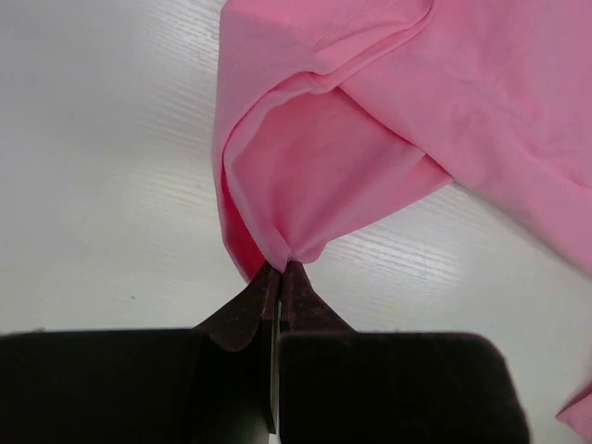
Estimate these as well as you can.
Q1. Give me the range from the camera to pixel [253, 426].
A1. 7.0 cm

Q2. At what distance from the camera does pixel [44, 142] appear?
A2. 20.7 cm

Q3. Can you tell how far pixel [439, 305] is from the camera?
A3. 24.5 cm

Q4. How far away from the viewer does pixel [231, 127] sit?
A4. 18.4 cm

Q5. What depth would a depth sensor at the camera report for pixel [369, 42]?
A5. 17.9 cm

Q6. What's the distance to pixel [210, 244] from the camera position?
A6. 22.8 cm

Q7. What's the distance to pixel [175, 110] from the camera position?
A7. 20.2 cm

